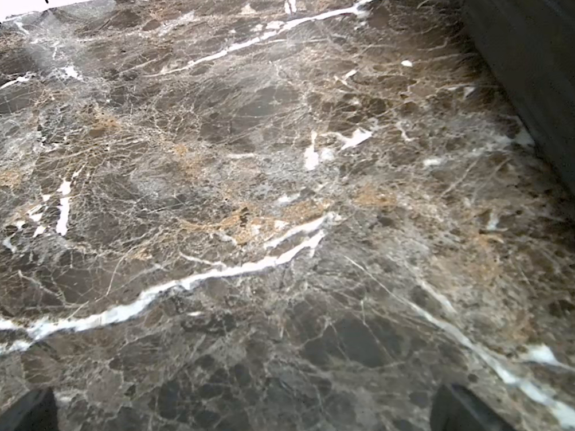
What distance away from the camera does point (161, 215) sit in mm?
207

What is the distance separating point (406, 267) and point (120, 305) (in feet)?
0.438

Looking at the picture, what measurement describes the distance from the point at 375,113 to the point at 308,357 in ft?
0.460

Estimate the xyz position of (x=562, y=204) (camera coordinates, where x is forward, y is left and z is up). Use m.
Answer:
(0.194, -0.125, 0.006)

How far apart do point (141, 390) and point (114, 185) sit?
0.113 metres

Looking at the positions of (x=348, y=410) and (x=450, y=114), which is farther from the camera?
(x=450, y=114)

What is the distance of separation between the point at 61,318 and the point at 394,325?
15.2cm

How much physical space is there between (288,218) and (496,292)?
0.094m

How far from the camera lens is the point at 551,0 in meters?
0.180

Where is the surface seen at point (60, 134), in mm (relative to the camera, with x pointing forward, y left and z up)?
(250, 160, 53)

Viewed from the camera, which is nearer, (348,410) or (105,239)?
(348,410)

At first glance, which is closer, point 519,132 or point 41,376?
point 41,376

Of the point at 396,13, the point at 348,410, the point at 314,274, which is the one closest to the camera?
the point at 348,410

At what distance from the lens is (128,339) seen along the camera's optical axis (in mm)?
171

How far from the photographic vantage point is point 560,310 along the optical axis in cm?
16.9

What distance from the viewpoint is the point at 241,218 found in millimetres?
202

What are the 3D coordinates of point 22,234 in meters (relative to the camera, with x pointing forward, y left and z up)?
(0.206, 0.153, -0.010)

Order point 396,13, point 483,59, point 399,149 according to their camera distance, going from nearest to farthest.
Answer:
point 399,149
point 483,59
point 396,13

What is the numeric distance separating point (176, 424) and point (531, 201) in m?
0.183

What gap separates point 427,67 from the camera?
255 millimetres

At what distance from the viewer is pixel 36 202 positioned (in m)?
0.218

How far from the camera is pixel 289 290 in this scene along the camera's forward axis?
0.589 feet

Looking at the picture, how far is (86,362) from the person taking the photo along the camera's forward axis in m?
0.167
